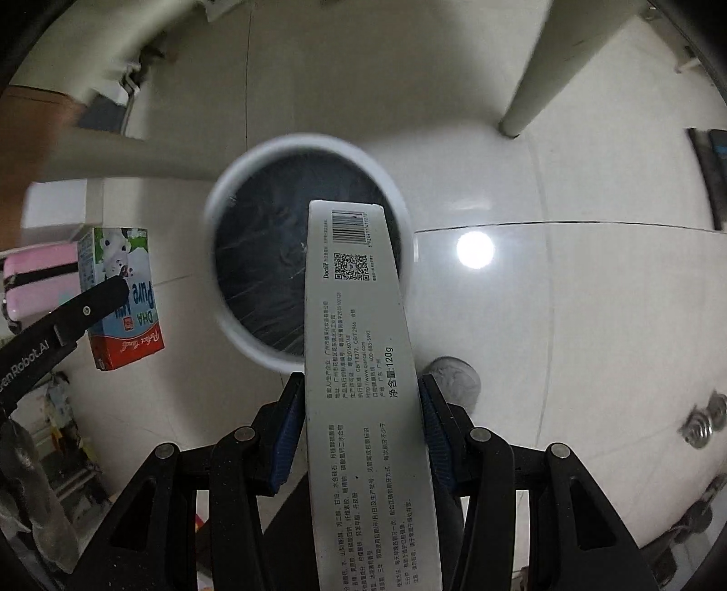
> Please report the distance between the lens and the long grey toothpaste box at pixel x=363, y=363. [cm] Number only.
10.8
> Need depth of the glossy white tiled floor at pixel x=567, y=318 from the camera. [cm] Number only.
41.8
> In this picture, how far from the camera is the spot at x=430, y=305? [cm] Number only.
47.9
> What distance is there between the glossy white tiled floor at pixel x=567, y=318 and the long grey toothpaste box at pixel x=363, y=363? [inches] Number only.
19.5
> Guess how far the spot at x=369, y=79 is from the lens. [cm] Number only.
41.0
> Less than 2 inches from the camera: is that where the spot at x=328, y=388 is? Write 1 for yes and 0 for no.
0
